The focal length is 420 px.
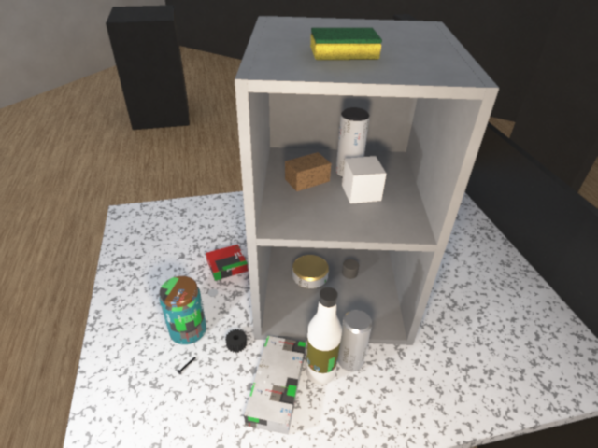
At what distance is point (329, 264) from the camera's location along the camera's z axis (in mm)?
1050

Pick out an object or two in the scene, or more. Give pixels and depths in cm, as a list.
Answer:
- cylinder (350, 269): 99.6 cm
- block (363, 179): 76.5 cm
- gear (235, 341): 86.4 cm
- jar (183, 310): 80.7 cm

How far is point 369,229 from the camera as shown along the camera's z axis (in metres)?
0.738

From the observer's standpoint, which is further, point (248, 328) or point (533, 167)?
point (533, 167)

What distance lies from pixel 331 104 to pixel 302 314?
45.5 centimetres

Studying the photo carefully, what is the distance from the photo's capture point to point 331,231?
2.396 ft

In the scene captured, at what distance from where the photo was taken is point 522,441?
1.209 meters

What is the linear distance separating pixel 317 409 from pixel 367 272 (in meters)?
0.363

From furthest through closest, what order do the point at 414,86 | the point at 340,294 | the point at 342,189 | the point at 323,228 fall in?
1. the point at 340,294
2. the point at 342,189
3. the point at 323,228
4. the point at 414,86

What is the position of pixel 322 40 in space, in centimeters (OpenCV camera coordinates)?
(3.3, -25.3, 58.4)

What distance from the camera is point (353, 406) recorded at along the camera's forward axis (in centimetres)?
78.8

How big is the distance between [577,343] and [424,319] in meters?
0.322

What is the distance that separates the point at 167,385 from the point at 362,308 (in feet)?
1.420

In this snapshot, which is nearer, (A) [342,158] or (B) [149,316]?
(A) [342,158]

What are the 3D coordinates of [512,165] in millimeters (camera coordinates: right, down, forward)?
(559, -153, 1108)

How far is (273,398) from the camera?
0.754 meters

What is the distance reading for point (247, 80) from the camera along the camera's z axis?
21.23 inches

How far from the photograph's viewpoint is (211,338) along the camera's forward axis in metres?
0.895
